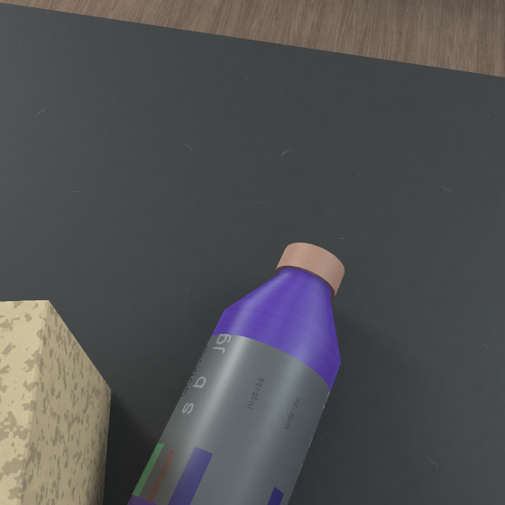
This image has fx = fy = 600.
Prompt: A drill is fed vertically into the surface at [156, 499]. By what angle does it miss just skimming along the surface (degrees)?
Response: 57

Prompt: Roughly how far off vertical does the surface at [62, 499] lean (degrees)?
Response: 0

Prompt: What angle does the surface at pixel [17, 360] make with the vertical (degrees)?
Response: 90

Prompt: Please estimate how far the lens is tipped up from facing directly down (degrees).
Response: 29

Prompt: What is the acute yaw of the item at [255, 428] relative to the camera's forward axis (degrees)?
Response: 23

